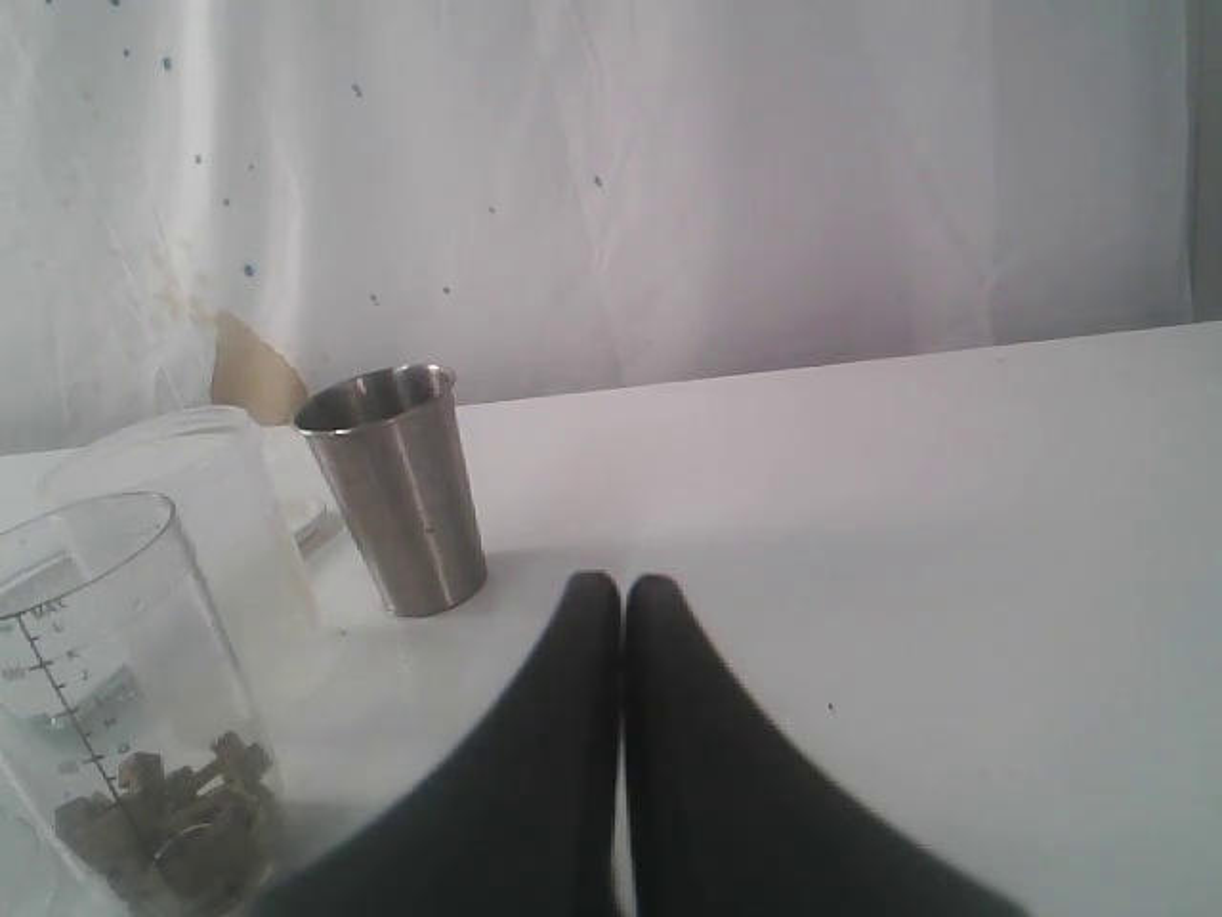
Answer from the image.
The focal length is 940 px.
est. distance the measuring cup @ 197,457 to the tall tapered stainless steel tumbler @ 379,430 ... 82 mm
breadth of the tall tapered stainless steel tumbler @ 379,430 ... 67 mm
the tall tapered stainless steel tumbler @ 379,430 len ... 137 mm
